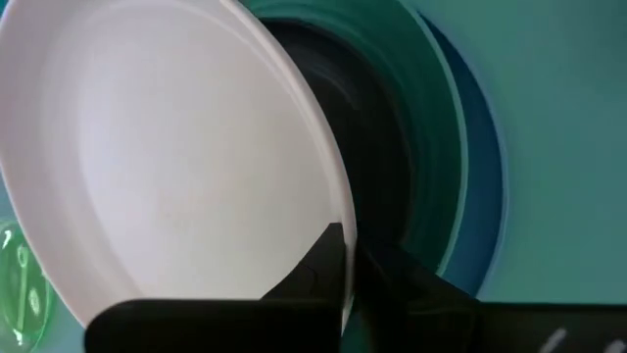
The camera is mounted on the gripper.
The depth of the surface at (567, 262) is 15.7 cm.
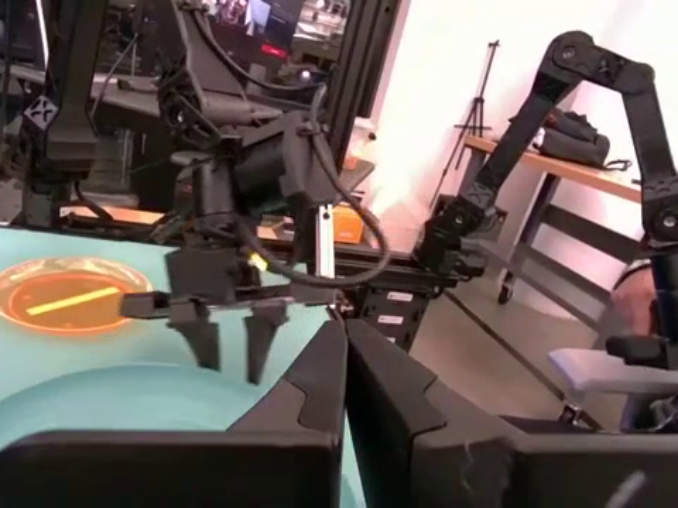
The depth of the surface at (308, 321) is 55.9 cm.
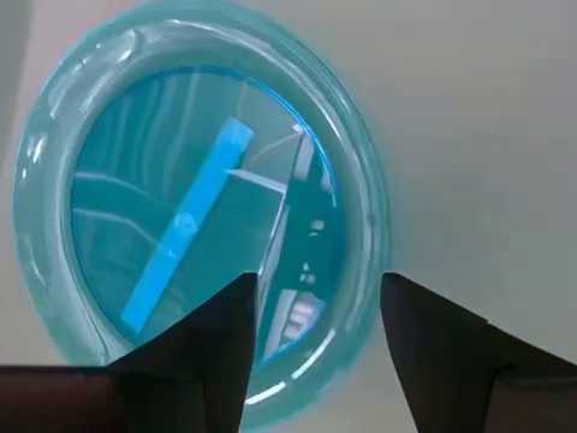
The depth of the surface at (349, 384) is 14.8 cm.
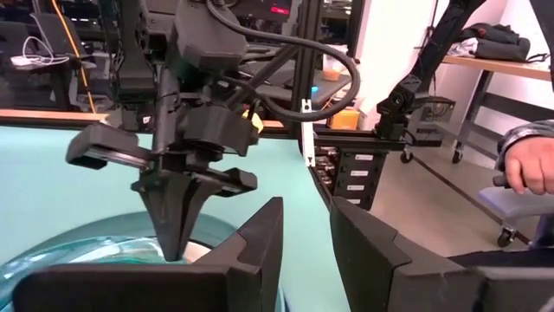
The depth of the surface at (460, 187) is 227.6 cm.
